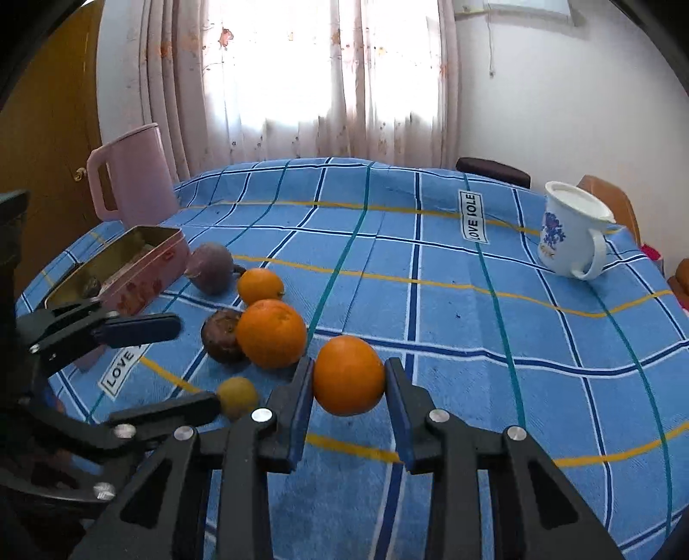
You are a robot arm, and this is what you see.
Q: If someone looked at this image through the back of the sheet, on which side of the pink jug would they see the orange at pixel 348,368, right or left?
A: left
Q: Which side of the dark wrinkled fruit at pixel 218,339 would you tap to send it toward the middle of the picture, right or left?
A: left
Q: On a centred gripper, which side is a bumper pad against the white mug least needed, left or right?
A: left
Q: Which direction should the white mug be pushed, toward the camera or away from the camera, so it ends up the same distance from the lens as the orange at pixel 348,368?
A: toward the camera
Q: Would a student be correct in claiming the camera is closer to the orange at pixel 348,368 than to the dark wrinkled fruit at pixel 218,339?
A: yes
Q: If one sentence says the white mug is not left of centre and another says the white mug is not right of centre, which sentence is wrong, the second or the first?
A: the second
